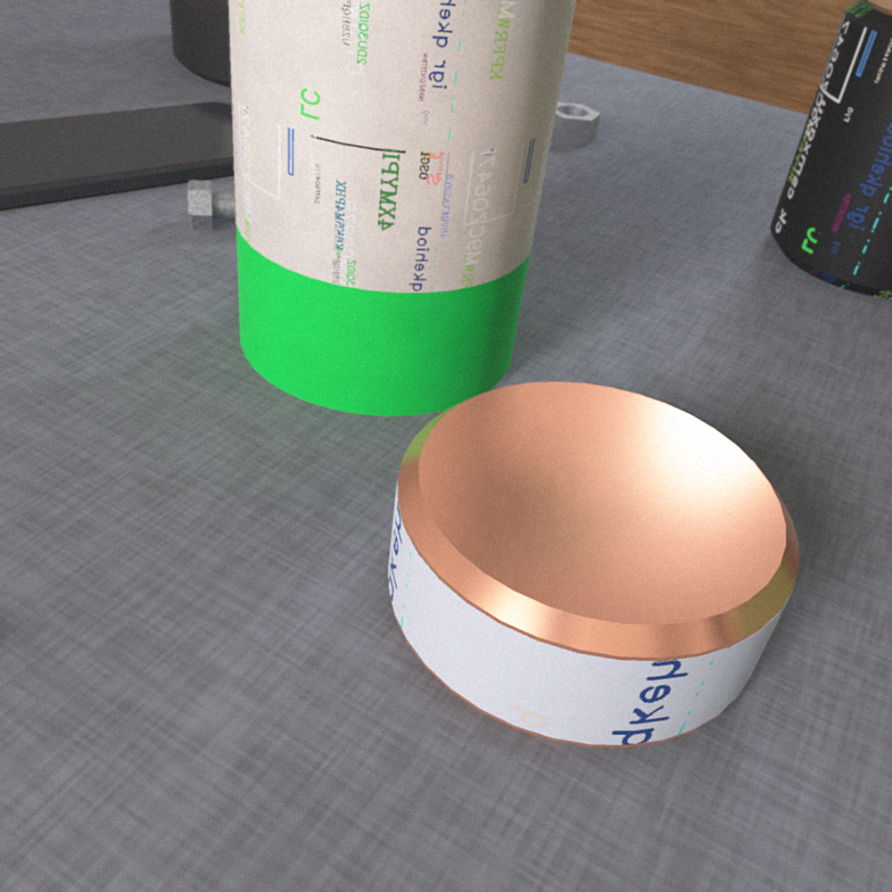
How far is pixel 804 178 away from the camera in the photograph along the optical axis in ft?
1.178

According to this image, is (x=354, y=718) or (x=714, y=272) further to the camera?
(x=714, y=272)

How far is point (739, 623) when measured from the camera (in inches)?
6.53

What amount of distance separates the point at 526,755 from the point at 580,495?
52mm

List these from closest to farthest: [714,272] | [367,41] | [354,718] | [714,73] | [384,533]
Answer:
[354,718] → [367,41] → [384,533] → [714,272] → [714,73]

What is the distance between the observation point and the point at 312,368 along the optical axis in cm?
25.5

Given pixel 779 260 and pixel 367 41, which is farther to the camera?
pixel 779 260

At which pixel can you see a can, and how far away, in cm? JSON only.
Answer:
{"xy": [587, 562], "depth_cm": 17.1}

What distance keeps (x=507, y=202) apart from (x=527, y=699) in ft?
0.421

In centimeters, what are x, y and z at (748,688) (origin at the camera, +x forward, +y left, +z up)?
(19.6, -6.6, -5.2)

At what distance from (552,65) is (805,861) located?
18.4 cm

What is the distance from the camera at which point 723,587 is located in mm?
170

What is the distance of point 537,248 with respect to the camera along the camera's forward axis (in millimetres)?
362

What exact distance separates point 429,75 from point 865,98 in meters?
0.202

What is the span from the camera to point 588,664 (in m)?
0.161

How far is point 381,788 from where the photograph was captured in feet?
0.551

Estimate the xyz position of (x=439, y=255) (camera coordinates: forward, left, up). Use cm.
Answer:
(23.3, 0.2, 4.9)

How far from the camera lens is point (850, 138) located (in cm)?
33.5
